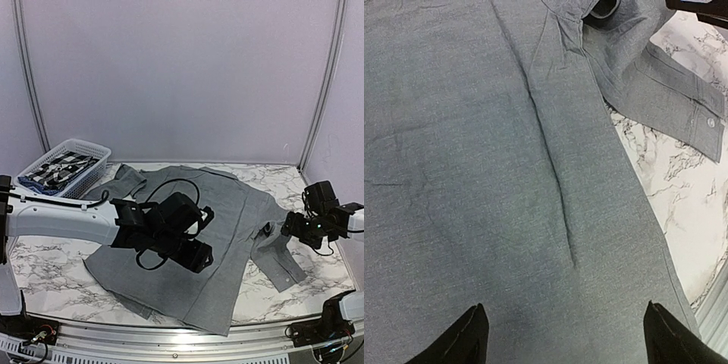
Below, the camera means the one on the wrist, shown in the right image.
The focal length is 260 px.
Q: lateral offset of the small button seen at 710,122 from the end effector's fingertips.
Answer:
Right 17.9 cm
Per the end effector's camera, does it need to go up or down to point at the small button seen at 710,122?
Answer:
Up
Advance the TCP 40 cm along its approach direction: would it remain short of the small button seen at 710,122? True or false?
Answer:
False
